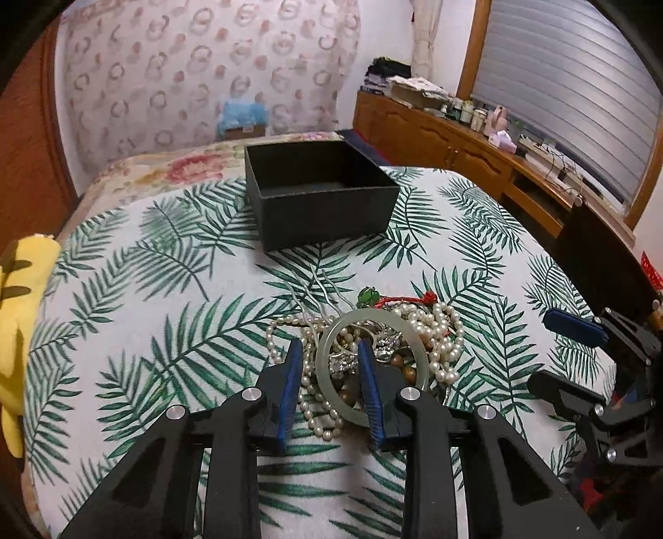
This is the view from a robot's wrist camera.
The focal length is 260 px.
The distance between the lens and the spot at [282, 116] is 1707 mm.
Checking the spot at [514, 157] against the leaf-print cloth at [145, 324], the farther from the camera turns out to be the spot at [514, 157].
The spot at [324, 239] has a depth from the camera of 236 mm.
